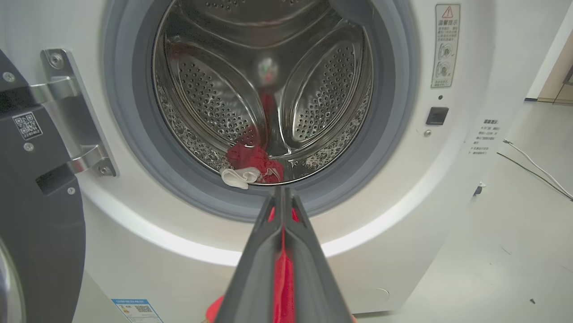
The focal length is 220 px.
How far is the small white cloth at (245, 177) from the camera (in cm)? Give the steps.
Actual size ≈ 5.2 cm
Edges: (223, 179), (258, 177)
Size in the image = sqrt((258 - 223)^2 + (179 - 177)^2) = 35 px
Depth = focal length * actual size / size in the image = 220 * 5.2 / 35 = 32.7 cm
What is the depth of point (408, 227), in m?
0.291
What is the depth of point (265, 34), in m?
0.458
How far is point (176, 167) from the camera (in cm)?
25.1
